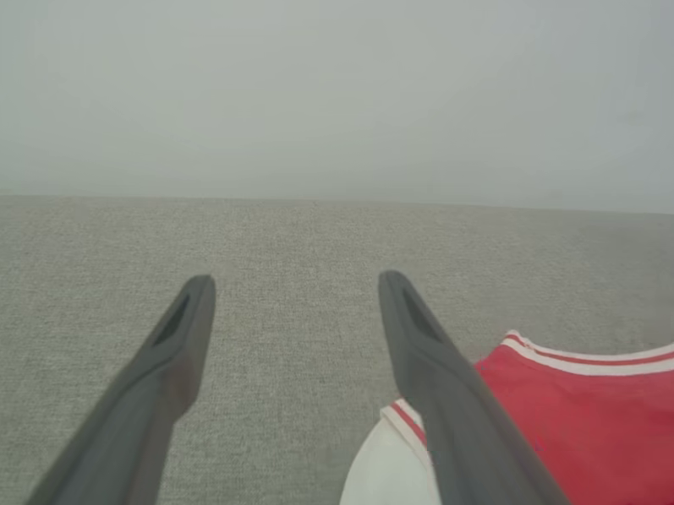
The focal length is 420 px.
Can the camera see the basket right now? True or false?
False
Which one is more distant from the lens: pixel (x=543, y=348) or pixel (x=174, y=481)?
Pixel (x=543, y=348)
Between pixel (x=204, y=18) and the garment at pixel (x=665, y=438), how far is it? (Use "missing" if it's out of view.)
510 mm
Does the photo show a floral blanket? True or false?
False
